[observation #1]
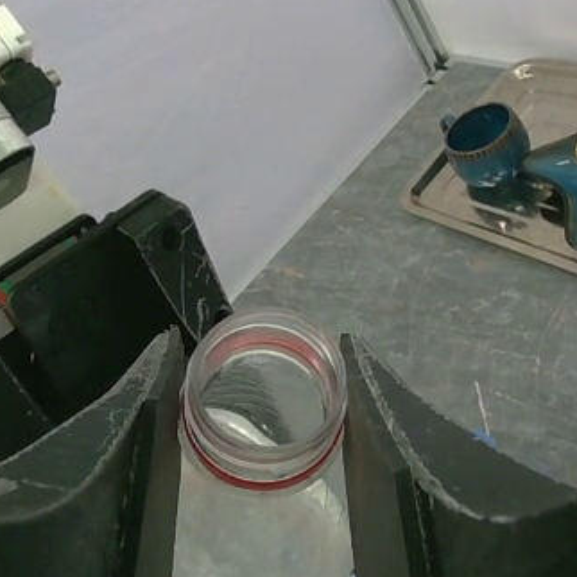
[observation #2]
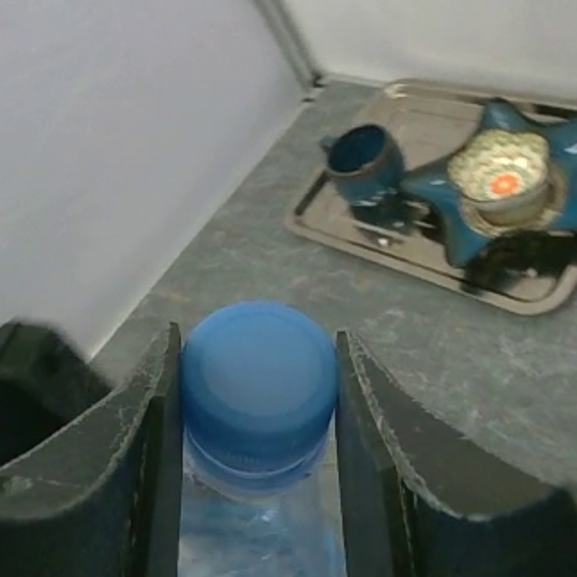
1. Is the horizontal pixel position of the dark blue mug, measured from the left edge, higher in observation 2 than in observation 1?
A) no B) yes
A
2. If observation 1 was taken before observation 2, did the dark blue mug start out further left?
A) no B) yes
A
